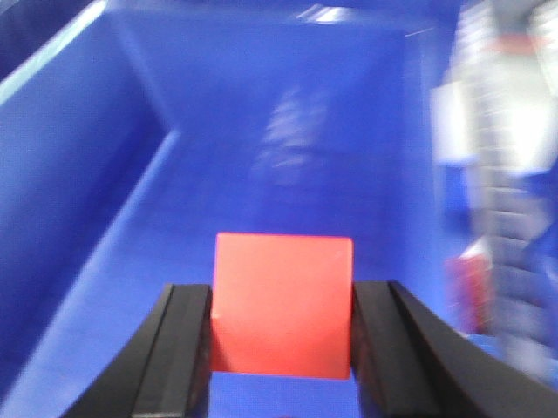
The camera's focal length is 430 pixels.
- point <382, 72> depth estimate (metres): 0.44
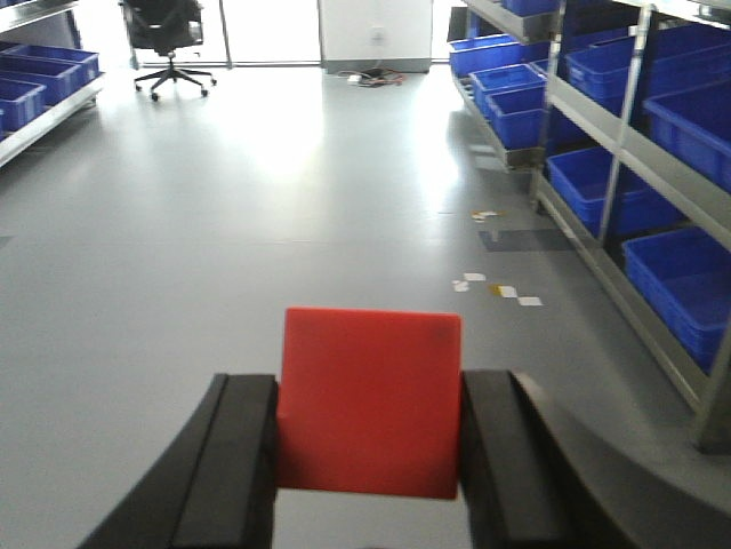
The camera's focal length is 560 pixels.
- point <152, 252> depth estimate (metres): 2.19
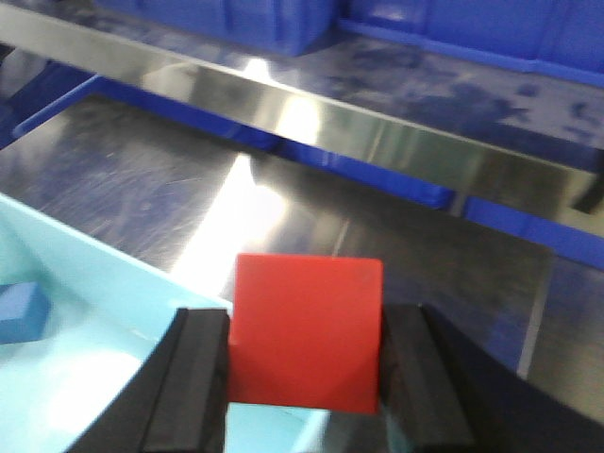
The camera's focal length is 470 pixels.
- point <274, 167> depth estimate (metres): 0.54
